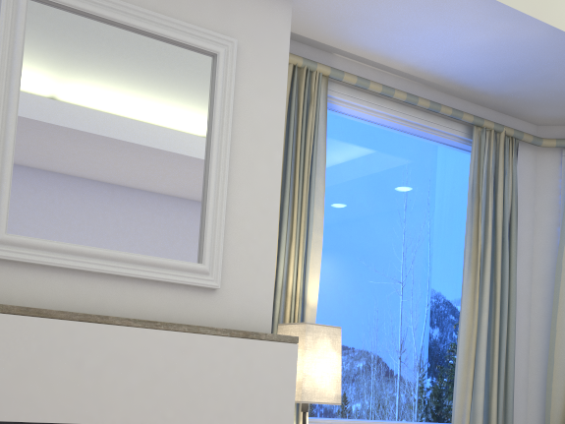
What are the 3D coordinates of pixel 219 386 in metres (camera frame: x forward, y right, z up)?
(3.04, -0.22, -0.61)

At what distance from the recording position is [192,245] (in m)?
3.17

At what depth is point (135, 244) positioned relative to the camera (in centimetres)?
305

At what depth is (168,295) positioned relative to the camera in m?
3.10

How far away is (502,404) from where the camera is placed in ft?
14.1

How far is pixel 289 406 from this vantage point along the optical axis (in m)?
3.18

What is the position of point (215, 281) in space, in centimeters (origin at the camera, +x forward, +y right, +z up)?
(318, -24, -25)

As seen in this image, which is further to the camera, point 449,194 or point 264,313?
point 449,194

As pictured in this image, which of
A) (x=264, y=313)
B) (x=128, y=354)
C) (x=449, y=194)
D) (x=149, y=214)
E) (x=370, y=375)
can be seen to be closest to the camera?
(x=128, y=354)

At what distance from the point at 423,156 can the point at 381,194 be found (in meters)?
0.35

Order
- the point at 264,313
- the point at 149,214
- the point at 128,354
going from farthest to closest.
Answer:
the point at 264,313, the point at 149,214, the point at 128,354

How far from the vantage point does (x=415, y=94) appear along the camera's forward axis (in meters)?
4.40

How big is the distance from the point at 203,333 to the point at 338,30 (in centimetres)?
157

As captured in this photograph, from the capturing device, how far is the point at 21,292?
9.29ft

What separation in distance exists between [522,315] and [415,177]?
98cm

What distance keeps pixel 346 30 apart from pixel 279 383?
1.61m

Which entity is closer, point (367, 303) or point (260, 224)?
point (260, 224)

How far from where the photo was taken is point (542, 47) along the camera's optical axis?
3883 mm

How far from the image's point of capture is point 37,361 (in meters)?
2.72

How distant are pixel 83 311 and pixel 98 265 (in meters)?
0.16

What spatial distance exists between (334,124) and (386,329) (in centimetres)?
101

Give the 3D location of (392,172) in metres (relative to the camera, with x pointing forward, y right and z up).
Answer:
(4.36, 0.55, 0.19)

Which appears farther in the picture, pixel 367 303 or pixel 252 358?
pixel 367 303
